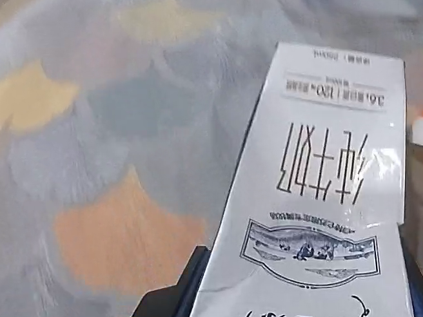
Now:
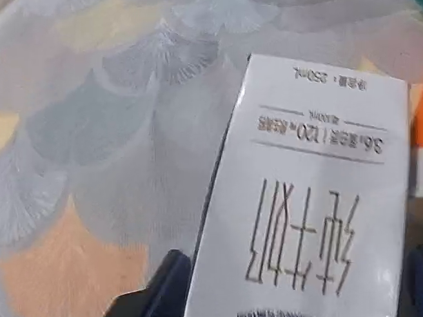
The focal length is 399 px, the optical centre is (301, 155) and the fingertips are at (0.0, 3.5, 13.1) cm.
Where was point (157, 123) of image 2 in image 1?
[217, 117]
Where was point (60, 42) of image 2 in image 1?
[120, 28]
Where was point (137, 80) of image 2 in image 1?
[197, 75]
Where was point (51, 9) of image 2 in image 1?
out of view
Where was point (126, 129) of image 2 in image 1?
[187, 116]
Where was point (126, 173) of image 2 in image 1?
[188, 154]
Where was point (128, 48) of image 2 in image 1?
[188, 45]
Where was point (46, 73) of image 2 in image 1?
[106, 53]
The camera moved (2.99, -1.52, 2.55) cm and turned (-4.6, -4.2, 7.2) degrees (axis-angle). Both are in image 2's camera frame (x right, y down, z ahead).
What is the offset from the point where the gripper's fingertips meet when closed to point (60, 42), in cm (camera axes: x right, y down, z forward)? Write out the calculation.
Match in image 1: (120, 28)
Lens distortion: too large to triangulate
Depth ~ 17.3 cm
Right of the camera ~ -12.5 cm
Down from the camera ~ -5.9 cm
Offset = (right, down, depth) - fingertips = (-12.5, -5.9, 17.3) - (0.0, 3.5, 13.1) = (-12.5, -9.4, 4.2) cm
If I closed now, would that point be between the fingertips? no
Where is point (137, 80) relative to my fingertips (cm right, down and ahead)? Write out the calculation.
Match in image 1: (197, 75)
Lens distortion: too large to triangulate
Depth ~ 16.3 cm
Right of the camera ~ -7.2 cm
Down from the camera ~ -3.3 cm
Offset = (right, down, depth) - fingertips = (-7.2, -3.3, 16.3) - (0.0, 3.5, 13.1) = (-7.2, -6.8, 3.2) cm
If I closed now, would that point be between the fingertips? no
